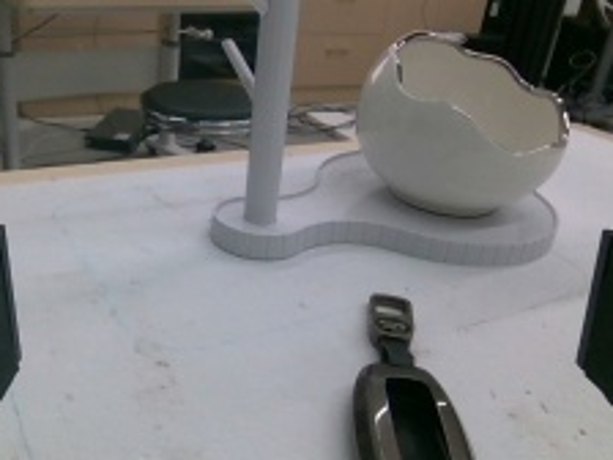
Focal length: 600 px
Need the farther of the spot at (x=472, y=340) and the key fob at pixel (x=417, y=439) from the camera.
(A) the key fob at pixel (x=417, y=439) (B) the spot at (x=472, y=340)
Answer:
(B)
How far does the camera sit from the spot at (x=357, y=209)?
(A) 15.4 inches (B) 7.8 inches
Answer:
(A)
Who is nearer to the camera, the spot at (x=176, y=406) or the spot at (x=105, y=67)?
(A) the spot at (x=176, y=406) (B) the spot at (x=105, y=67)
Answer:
(A)
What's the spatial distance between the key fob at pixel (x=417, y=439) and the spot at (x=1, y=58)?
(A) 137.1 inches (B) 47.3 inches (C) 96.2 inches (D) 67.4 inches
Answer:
(D)
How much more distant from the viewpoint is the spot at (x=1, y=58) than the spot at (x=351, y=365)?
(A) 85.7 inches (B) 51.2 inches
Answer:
(B)
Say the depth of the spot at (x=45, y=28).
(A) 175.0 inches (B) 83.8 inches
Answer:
(B)
